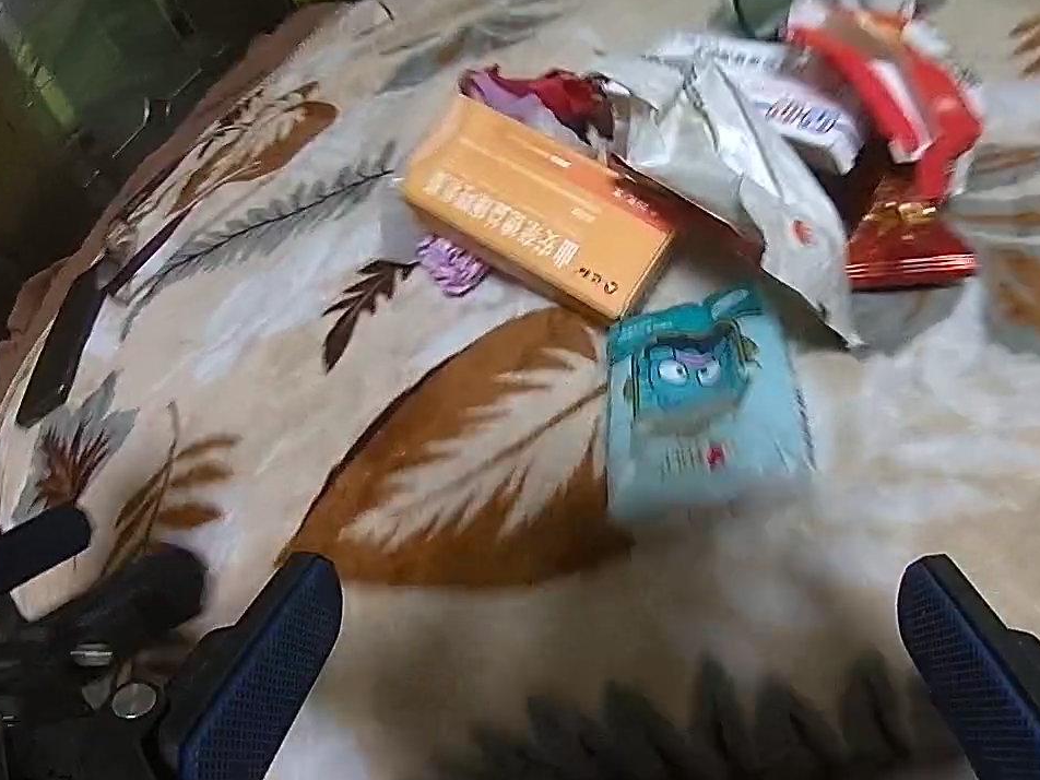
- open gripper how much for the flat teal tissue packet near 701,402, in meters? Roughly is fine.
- The flat teal tissue packet near 701,402: about 0.06 meters.
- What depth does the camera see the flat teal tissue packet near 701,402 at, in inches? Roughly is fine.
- 7 inches.
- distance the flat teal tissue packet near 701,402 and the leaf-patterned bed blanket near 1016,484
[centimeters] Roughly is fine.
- The distance is about 9 centimeters.
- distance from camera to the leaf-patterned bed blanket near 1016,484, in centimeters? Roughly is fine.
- Maybe 16 centimeters.
